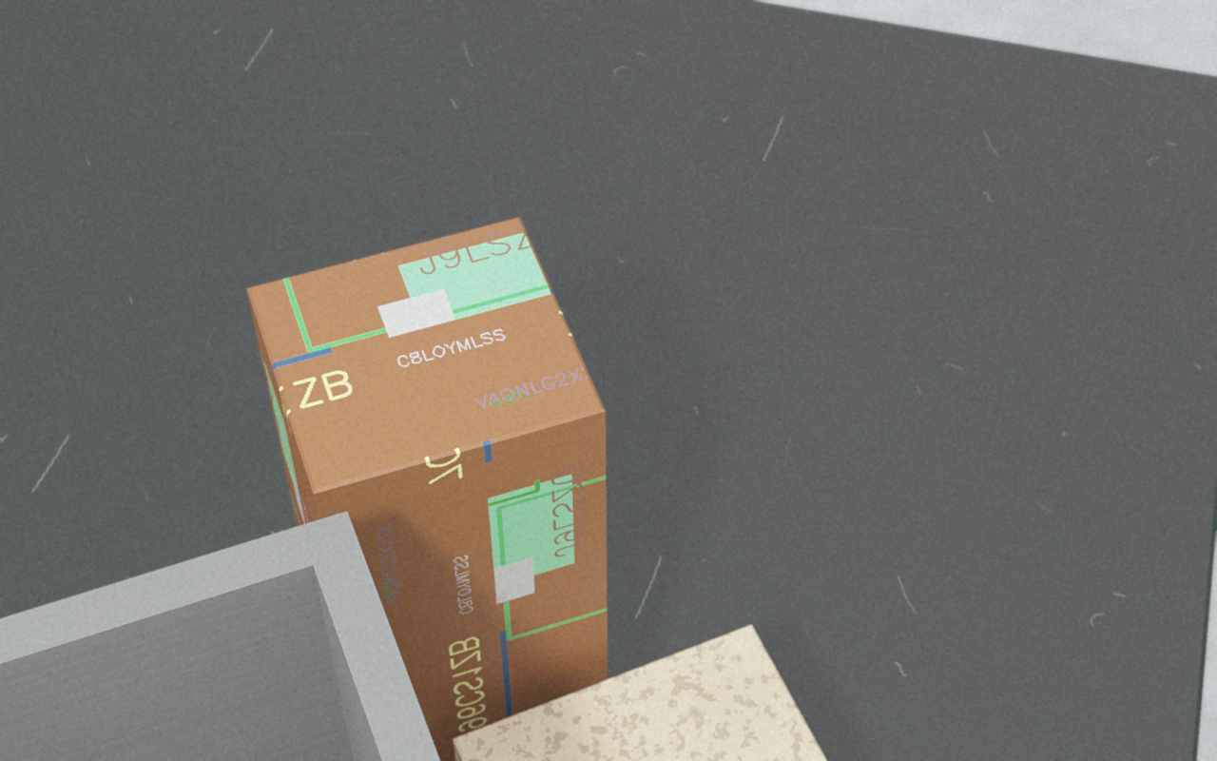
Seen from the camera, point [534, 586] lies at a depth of 55.5 centimetres.
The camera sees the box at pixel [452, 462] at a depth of 50.0 centimetres.
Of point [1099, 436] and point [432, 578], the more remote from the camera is point [1099, 436].
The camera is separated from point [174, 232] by 81.0 centimetres.
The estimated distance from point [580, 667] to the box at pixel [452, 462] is 11.7 centimetres.
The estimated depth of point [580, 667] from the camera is 59.5 centimetres.
